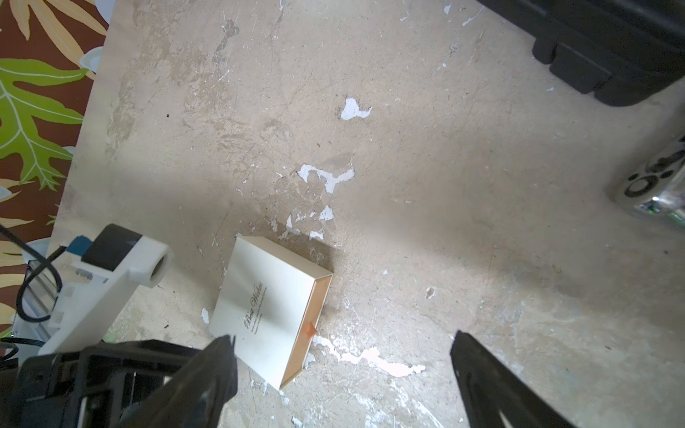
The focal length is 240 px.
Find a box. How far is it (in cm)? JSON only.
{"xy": [267, 308], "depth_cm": 20.9}
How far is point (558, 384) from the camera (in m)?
0.156
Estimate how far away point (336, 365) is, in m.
0.216
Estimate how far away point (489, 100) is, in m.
0.188
